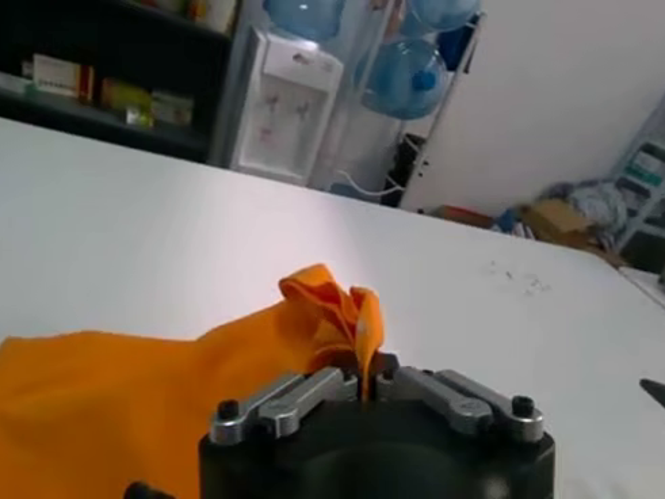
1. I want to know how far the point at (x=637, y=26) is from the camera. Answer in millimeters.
Around 2021 mm
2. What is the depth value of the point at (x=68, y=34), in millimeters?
Around 1546 mm
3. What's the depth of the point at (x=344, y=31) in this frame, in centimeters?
Around 166.0 cm
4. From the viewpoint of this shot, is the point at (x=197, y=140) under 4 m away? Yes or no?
Yes
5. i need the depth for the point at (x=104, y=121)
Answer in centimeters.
Around 149.5 cm
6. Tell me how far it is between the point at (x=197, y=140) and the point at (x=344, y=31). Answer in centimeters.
Around 67.5 cm
